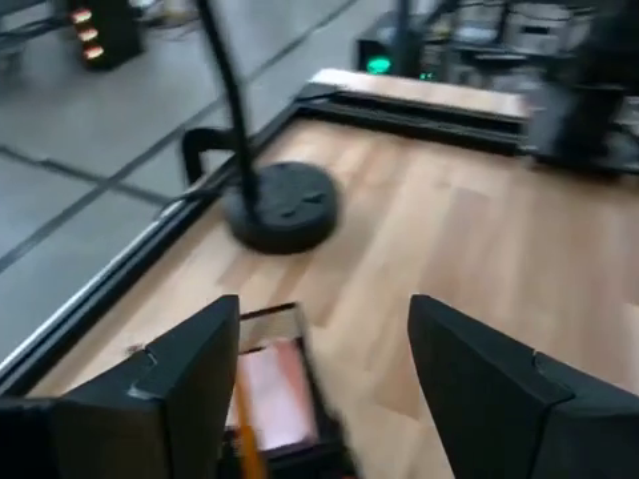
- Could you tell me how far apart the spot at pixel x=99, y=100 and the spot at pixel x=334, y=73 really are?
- About 260.0 cm.
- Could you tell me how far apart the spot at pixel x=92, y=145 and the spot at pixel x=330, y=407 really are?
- About 249.3 cm.
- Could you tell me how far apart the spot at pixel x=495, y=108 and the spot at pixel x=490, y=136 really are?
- About 9.3 cm.
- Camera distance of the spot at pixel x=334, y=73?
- About 73.9 cm.
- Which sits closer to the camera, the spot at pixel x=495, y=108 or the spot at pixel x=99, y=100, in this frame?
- The spot at pixel x=495, y=108.
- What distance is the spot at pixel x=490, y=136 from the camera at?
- About 56.3 cm.
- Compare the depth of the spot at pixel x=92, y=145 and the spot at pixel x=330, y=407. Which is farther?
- The spot at pixel x=92, y=145.
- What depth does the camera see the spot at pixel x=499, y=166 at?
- About 54.1 cm.
